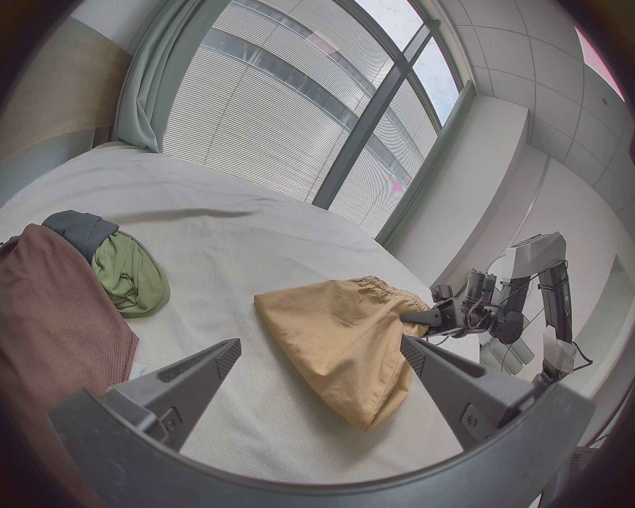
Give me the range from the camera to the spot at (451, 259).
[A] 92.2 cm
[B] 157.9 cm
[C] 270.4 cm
B
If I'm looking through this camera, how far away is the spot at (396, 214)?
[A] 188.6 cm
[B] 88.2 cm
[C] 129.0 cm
A
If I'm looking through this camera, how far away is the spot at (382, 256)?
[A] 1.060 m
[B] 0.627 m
A
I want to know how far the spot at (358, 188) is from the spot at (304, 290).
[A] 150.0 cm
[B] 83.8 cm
A
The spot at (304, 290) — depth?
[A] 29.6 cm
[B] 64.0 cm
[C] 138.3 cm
A
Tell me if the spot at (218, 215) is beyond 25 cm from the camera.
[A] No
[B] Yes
B
